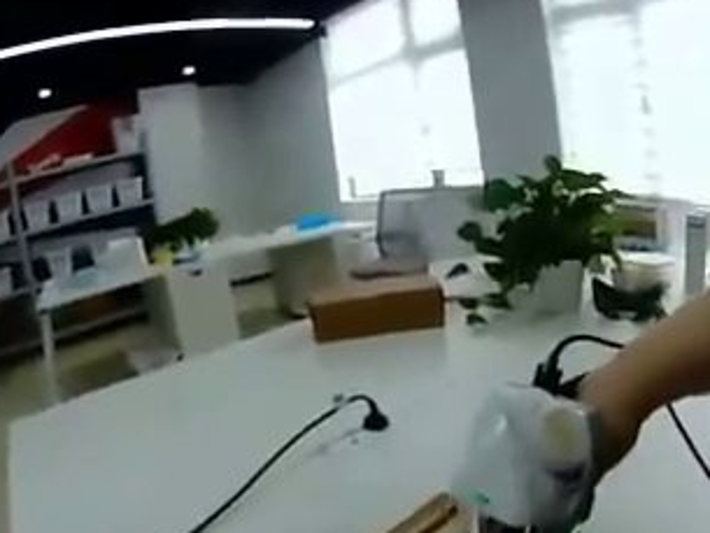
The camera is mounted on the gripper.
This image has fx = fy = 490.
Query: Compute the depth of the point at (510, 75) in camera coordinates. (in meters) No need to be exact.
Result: 2.7
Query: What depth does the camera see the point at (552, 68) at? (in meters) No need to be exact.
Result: 2.5
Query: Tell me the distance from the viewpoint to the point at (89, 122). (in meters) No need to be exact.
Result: 4.9
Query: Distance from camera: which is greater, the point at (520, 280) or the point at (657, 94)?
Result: point at (657, 94)
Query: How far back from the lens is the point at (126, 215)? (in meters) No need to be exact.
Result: 5.0
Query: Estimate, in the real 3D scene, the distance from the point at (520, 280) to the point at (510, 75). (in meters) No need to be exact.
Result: 2.1
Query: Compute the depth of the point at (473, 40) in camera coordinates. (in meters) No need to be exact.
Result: 2.8
